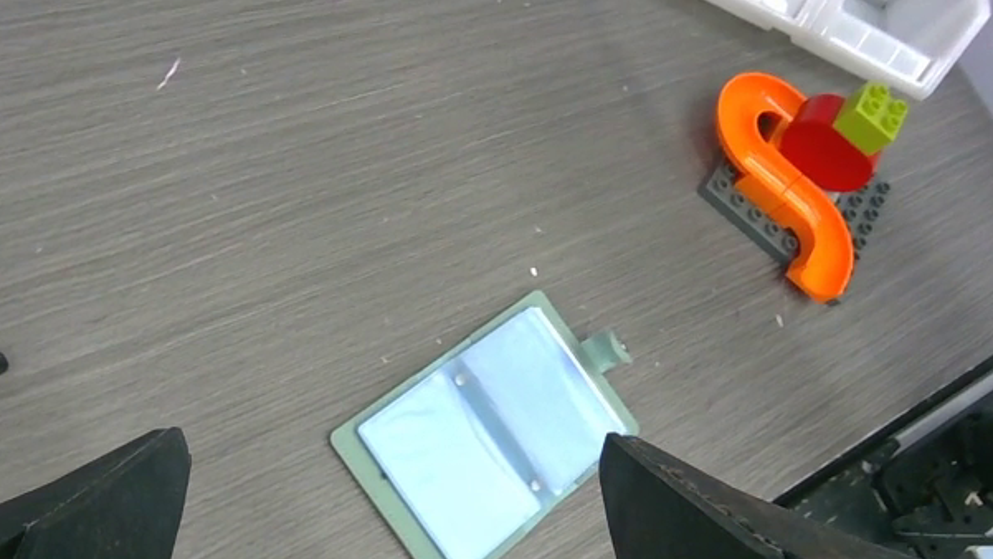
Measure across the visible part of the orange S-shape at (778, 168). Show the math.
Actual span ~ 17.1 cm
Opposite edges: (746, 72), (823, 301)
Apparent span = sqrt((823 - 746)**2 + (301 - 72)**2) = 242 px
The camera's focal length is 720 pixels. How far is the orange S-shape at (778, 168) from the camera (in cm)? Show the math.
Distance from the camera = focal length * actual span / apparent span = 720 * 17.1 / 242 = 50.9 cm
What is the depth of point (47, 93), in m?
0.38
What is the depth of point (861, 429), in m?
0.48
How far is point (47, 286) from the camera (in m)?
0.35
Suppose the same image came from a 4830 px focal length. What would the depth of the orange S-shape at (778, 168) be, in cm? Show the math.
Distance from the camera = focal length * actual span / apparent span = 4830 * 17.1 / 242 = 341.3 cm
